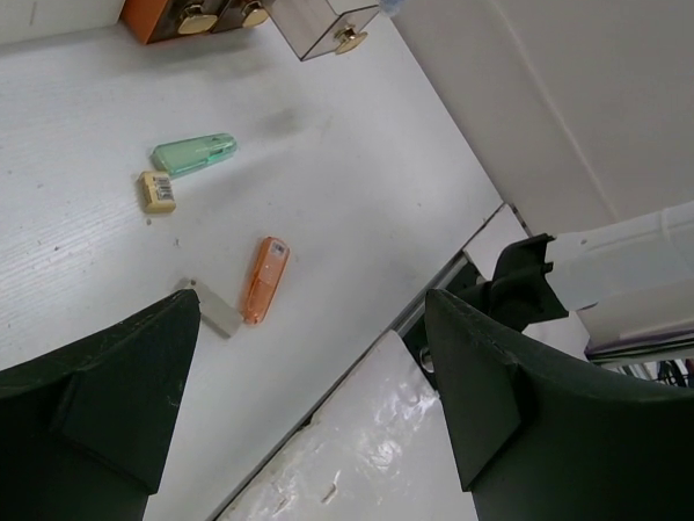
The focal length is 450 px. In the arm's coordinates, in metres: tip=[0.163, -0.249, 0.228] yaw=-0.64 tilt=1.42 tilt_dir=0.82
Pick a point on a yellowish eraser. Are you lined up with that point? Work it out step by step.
Yellowish eraser: pixel (154, 183)
Spot straight below the gripper: (123, 398)
Gap right in the image ≈ -0.013 m (as if seen from straight overhead; perspective puts the point's pixel right of the landing spot)
Gap up in the image ≈ 0.163 m
Image right, in the arm's axes = (cos(yaw), sin(yaw)) = (cos(-0.64), sin(-0.64)) = (0.802, -0.597)
Image up, in the arm's axes = (-sin(yaw), cos(yaw)) = (0.597, 0.802)
Move = gap right × image right + gap up × image up = -0.013 × (0.802, -0.597) + 0.163 × (0.597, 0.802) = (0.087, 0.138) m
Target = tip + move = (0.163, -0.249) + (0.087, 0.138) = (0.250, -0.111) m
Distance to move = √(0.087² + 0.138²) = 0.163 m
Lined up (within 0.02 m)? 0.163 ≥ 0.02, so no
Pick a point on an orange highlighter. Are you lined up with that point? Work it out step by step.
Orange highlighter: pixel (272, 257)
Spot straight below the gripper: (123, 398)
Gap right in the image ≈ 0.101 m
Gap up in the image ≈ 0.132 m
Image right, in the arm's axes = (cos(yaw), sin(yaw)) = (cos(-0.64), sin(-0.64)) = (0.802, -0.597)
Image up, in the arm's axes = (-sin(yaw), cos(yaw)) = (0.597, 0.802)
Move = gap right × image right + gap up × image up = 0.101 × (0.802, -0.597) + 0.132 × (0.597, 0.802) = (0.160, 0.046) m
Target = tip + move = (0.163, -0.249) + (0.160, 0.046) = (0.323, -0.203) m
Distance to move = √(0.160² + 0.046²) = 0.166 m
Lined up (within 0.02 m)? 0.166 ≥ 0.02, so no
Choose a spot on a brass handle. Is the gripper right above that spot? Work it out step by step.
Brass handle: pixel (348, 38)
Spot straight below the gripper: (123, 398)
Gap right in the image ≈ 0.111 m
Gap up in the image ≈ 0.328 m
Image right, in the arm's axes = (cos(yaw), sin(yaw)) = (cos(-0.64), sin(-0.64)) = (0.802, -0.597)
Image up, in the arm's axes = (-sin(yaw), cos(yaw)) = (0.597, 0.802)
Move = gap right × image right + gap up × image up = 0.111 × (0.802, -0.597) + 0.328 × (0.597, 0.802) = (0.285, 0.197) m
Target = tip + move = (0.163, -0.249) + (0.285, 0.197) = (0.448, -0.052) m
Distance to move = √(0.285² + 0.197²) = 0.346 m
Lined up (within 0.02 m)? 0.346 ≥ 0.02, so no
